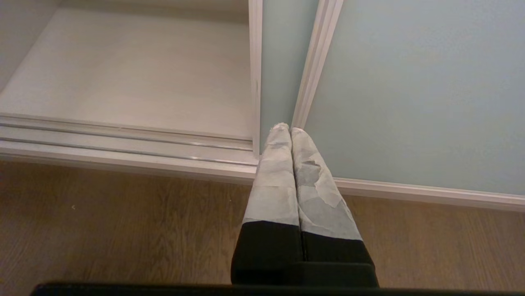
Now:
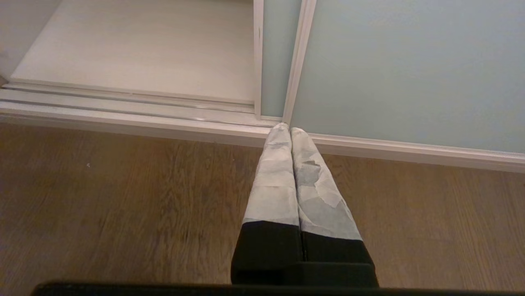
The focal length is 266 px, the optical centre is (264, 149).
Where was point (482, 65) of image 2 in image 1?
[510, 119]
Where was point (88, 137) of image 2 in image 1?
[74, 175]
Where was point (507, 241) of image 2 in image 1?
out of view
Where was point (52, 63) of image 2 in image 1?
[36, 94]
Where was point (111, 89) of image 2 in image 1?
[99, 124]
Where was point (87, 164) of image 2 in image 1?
[73, 206]
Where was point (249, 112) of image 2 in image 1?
[247, 149]
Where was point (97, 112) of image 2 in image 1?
[83, 150]
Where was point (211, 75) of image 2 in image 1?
[206, 108]
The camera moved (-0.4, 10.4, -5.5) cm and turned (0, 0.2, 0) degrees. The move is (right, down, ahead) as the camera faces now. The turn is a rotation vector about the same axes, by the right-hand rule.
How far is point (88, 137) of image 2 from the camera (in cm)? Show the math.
Match in image 1: (74, 175)
Lens distortion: small
Corrected for the turn = (74, 175) rotated by (0, -0.2, 0) degrees = (73, 175)
Shift in y = 175 - 137 = 38 px
Pixels from centre = 175 - 149 = 26 px
Depth = (focal length * move down - pixels from centre * move ahead) / shift = (266 * 10.4 - 26 * (-5.5)) / 38 = (2766.4 - (-143)) / 38 = 2909.4 / 38 = 76.6 cm
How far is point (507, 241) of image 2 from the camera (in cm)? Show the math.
Match in image 1: out of view, so can't triangulate
Depth by eye: about 69.3 cm
